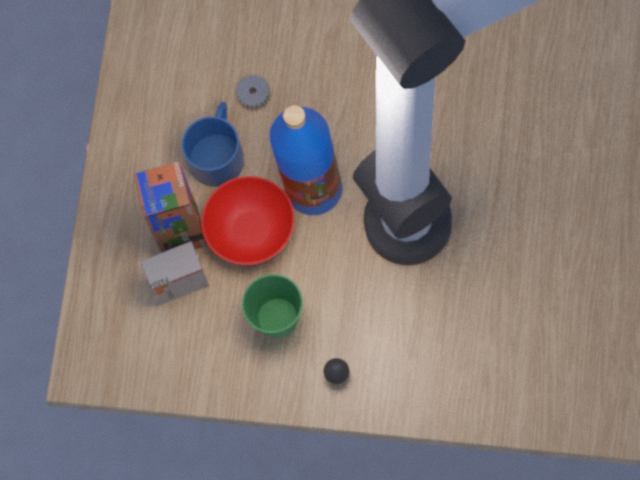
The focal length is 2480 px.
dist the cup at (x=273, y=305) to the mug at (x=213, y=149) ... 27 centimeters.
depth reading for the point at (x=26, y=187) ... 476 centimeters.
the ball at (x=336, y=371) range from camera ... 368 centimeters.
